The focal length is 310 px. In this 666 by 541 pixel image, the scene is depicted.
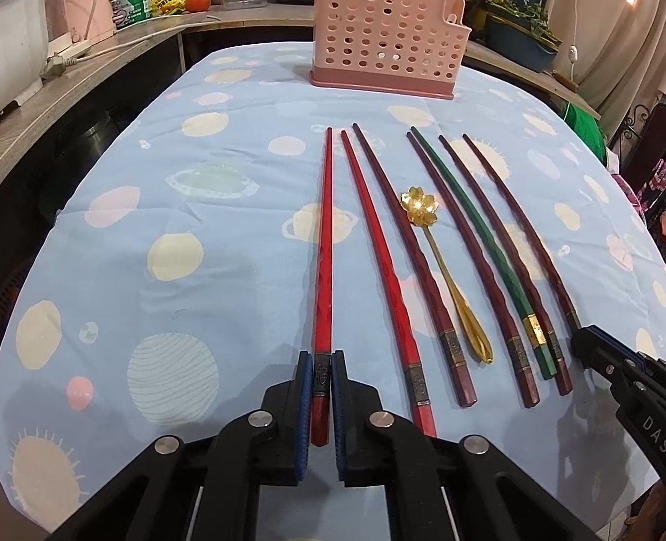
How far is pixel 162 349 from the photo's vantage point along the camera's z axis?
0.128 meters

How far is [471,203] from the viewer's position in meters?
0.204

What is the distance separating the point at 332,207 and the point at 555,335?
163 mm

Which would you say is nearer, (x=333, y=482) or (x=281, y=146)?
(x=333, y=482)

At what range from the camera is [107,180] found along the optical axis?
0.194 metres

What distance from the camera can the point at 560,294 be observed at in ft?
0.552

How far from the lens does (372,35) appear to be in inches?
10.21

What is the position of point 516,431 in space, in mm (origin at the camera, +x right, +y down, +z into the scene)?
(94, 80, 118)

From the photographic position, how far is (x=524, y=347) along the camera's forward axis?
146 mm

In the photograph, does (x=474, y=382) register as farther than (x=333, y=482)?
Yes

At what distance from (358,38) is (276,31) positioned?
35.6cm

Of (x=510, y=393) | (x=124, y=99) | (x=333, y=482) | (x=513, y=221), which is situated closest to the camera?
(x=333, y=482)

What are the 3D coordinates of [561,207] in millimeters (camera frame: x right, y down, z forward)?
(219, -61, 227)

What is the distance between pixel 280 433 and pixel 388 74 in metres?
0.365

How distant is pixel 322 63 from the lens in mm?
291

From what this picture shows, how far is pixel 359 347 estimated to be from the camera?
5.51 inches

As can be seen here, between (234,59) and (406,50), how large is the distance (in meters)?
0.264

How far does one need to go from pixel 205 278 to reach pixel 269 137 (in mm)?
140

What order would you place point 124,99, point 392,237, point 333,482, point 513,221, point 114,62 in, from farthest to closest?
point 124,99
point 114,62
point 513,221
point 392,237
point 333,482

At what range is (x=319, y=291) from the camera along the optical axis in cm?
15.2

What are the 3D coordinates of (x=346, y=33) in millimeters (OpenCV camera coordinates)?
(18, -257, 258)

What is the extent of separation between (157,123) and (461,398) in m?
0.336

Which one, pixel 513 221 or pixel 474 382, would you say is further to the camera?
pixel 513 221
